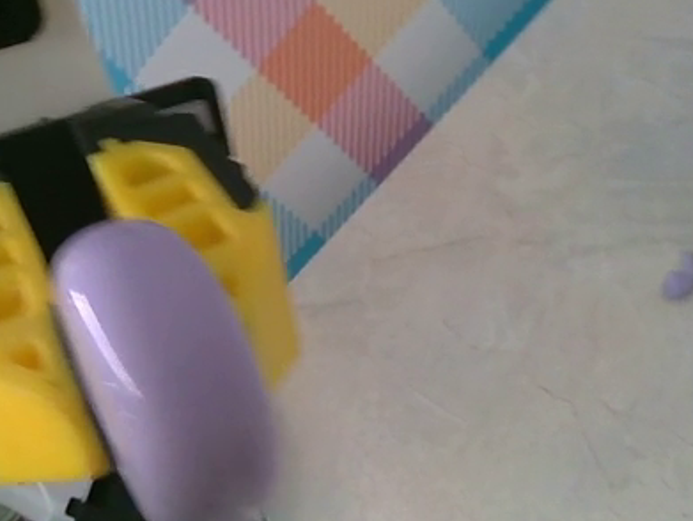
Which object has the greater depth, point (447, 48) or point (546, 376)?
The farther one is point (447, 48).

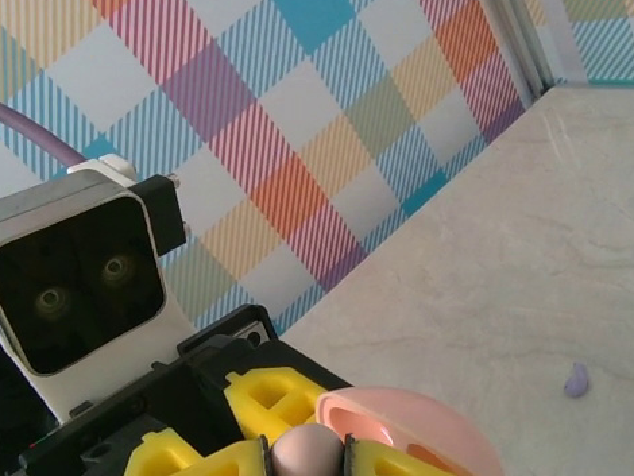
Which object has the greater depth, point (256, 366) or point (351, 243)?
The farther one is point (351, 243).

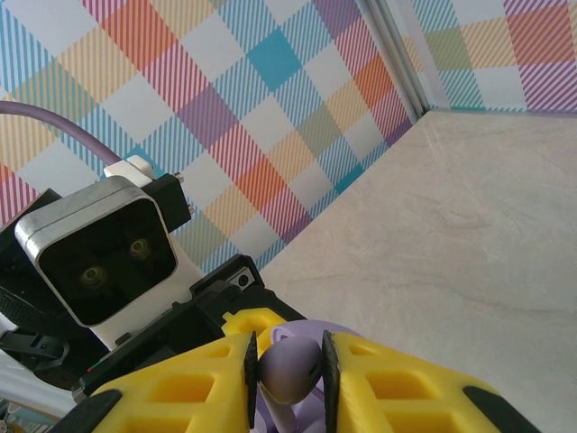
Which object has the greater depth, point (137, 248) or point (212, 163)?
The farther one is point (212, 163).

